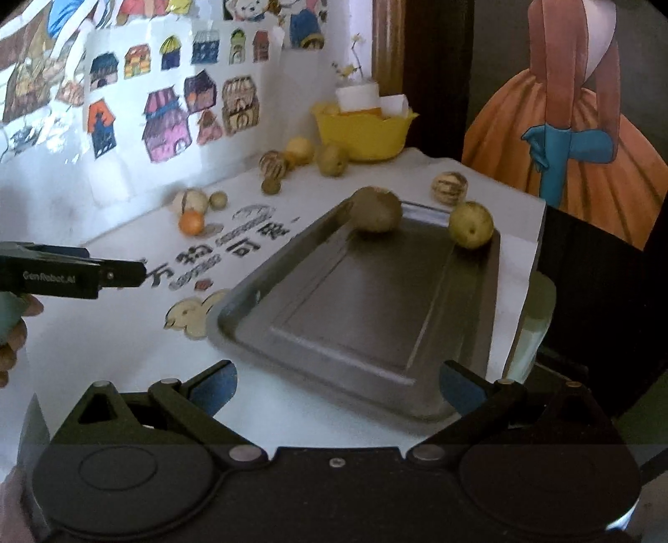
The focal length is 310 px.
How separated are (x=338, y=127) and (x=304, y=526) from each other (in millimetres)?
559

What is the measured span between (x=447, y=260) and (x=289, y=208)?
220 mm

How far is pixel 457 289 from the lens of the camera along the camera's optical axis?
0.273 m

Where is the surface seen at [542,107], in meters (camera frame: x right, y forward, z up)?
(0.501, 0.544, 0.441)

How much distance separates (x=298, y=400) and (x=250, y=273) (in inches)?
5.93

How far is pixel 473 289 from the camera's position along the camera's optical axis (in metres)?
0.270

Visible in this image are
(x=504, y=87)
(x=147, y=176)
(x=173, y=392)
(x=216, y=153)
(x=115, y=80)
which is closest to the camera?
(x=173, y=392)

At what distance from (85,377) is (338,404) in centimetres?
21.2

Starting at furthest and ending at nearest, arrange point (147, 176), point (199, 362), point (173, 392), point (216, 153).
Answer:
point (216, 153), point (147, 176), point (199, 362), point (173, 392)

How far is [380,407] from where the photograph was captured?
0.175 m

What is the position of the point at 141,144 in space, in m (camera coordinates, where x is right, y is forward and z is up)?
(-0.278, 0.344, 0.203)

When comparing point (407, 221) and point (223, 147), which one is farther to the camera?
point (223, 147)

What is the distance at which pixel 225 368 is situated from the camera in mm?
111

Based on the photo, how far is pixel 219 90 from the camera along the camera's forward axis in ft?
1.301

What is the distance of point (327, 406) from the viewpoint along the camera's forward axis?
0.618 feet

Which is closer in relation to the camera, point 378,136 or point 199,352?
point 199,352

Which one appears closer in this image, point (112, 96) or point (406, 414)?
point (406, 414)

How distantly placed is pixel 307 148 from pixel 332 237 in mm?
277

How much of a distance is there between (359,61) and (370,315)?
1.947 feet

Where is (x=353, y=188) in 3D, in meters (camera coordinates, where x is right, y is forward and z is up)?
(0.024, 0.464, 0.153)

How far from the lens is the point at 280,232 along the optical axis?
359mm

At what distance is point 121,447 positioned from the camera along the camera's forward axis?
4.6cm

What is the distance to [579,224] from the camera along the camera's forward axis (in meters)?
0.631
